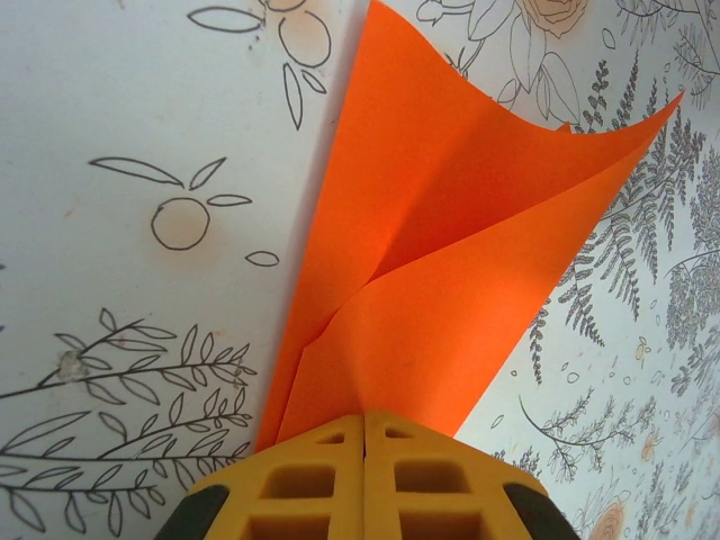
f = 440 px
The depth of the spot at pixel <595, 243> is 14.8 cm.
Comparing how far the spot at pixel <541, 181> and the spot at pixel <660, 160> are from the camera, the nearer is the spot at pixel <541, 181>.
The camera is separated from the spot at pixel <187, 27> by 6.2 cm.
